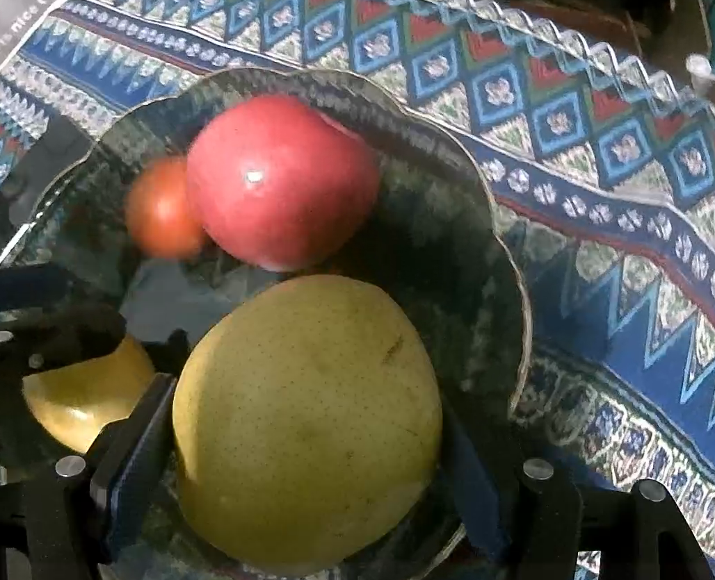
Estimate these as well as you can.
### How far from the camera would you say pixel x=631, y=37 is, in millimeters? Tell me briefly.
Pixel x=631, y=37 sits 421mm from the camera.

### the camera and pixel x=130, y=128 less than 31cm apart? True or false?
true

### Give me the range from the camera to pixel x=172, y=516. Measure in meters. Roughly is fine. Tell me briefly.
Looking through the camera, pixel x=172, y=516 is about 0.17m away.

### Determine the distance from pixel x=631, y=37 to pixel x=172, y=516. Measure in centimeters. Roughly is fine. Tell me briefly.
A straight line from pixel x=631, y=37 to pixel x=172, y=516 would be 69cm long.

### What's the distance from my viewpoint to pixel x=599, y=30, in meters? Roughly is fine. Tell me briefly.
The distance between the lens and pixel x=599, y=30 is 0.45m.

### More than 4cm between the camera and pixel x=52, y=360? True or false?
true

